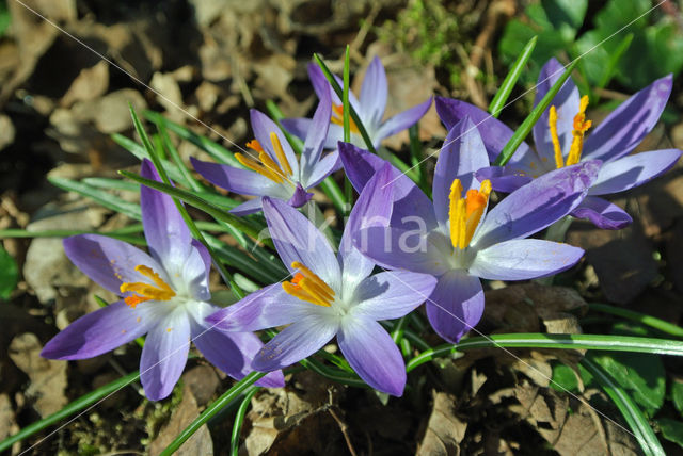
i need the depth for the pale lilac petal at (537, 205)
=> The distance between the camera and the pale lilac petal at (537, 205) comes out to 18.6 centimetres.
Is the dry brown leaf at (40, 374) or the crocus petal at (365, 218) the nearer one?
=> Out of the dry brown leaf at (40, 374) and the crocus petal at (365, 218), closest to the camera is the crocus petal.
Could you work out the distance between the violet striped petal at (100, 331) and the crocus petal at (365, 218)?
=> In the real scene, the violet striped petal at (100, 331) and the crocus petal at (365, 218) are separated by 7.8 centimetres, point to point.
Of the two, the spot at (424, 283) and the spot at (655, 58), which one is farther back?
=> Between the spot at (424, 283) and the spot at (655, 58), the more distant from the lens is the spot at (655, 58).
